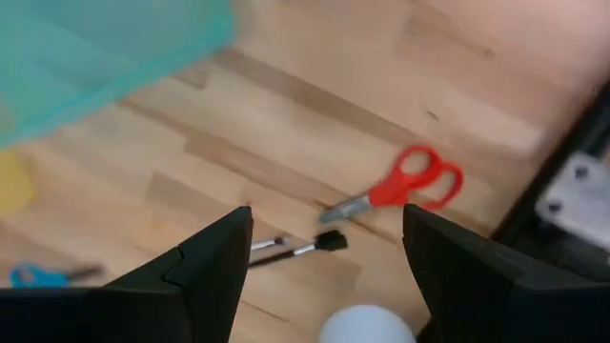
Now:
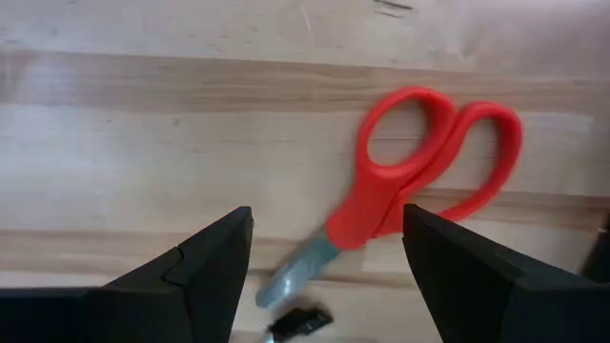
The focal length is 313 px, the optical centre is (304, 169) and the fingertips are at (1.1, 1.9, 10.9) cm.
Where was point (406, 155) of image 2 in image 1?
[417, 172]
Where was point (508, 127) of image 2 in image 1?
[460, 177]
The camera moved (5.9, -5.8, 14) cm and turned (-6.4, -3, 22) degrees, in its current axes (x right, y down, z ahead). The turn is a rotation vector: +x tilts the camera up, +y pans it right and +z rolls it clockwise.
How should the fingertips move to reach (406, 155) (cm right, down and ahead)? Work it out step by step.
Match in image 1: (417, 172)
Lens distortion: small
With the camera's turn undone = (417, 172) rotated by (6.4, 3, -22) degrees = (423, 90)
Parallax in y = 90 - 155 = -65 px
Pixels from centre = 90 - 169 = -79 px
Depth = (focal length · move down - pixels from centre · move ahead) / parallax = (313 · (-5.8) - (-79) · 14) / (-65) = (-1815.4 - (-1106)) / (-65) = -709.4 / (-65) = 10.9 cm
Right of the camera = (x - centre x) · depth / focal length = (406 - 304) · 10.9 / 313 = 3.6 cm
Down from the camera = (y - centre y) · depth / focal length = (155 - 169) · 10.9 / 313 = -0.5 cm
Offset = (right, down, depth) - fingertips = (3.6, -0.5, 10.9) - (1.1, 1.9, 10.9) = (2.5, -2.4, 0.0) cm
If I closed now, would that point be between the fingertips? no
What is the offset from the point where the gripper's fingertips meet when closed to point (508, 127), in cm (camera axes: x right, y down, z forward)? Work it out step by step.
Match in image 1: (460, 177)
Lens distortion: small
With the camera's turn undone = (460, 177) rotated by (6.4, 3, -22) degrees = (467, 78)
Parallax in y = 78 - 127 = -49 px
Pixels from centre = 78 - 169 = -91 px
Depth = (focal length · move down - pixels from centre · move ahead) / parallax = (313 · (-5.8) - (-91) · 14) / (-49) = (-1815.4 - (-1274)) / (-49) = -541.4 / (-49) = 11.0 cm
Right of the camera = (x - centre x) · depth / focal length = (508 - 304) · 11.0 / 313 = 7.2 cm
Down from the camera = (y - centre y) · depth / focal length = (127 - 169) · 11.0 / 313 = -1.5 cm
Offset = (right, down, depth) - fingertips = (7.2, -1.5, 11.0) - (1.1, 1.9, 10.9) = (6.1, -3.4, 0.1) cm
If I closed now, would that point be between the fingertips? no
